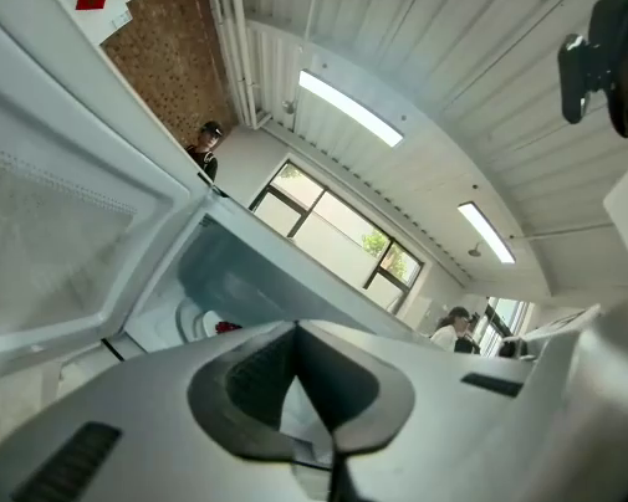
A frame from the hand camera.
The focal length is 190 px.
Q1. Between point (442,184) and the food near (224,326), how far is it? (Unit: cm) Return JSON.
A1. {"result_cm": 267}

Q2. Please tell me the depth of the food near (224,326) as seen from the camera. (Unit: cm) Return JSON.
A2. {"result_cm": 30}

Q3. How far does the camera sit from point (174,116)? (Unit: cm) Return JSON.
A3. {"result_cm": 140}

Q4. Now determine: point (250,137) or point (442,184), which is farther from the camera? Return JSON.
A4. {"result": "point (250,137)"}

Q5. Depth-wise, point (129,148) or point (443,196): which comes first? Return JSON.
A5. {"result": "point (129,148)"}

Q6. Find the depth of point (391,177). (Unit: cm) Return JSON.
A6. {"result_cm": 248}

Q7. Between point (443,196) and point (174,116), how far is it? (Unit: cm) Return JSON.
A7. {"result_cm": 346}

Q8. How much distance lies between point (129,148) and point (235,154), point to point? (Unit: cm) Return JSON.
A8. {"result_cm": 312}

